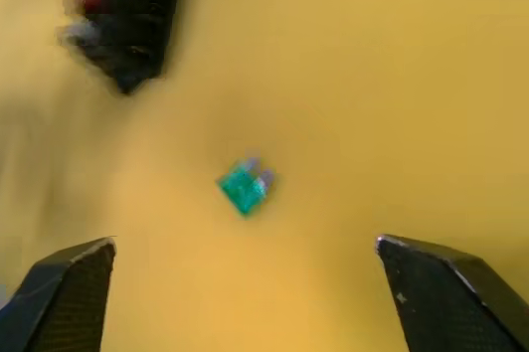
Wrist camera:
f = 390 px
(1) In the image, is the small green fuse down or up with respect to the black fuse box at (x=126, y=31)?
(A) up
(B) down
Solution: B
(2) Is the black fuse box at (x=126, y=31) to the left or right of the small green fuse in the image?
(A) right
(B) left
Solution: B
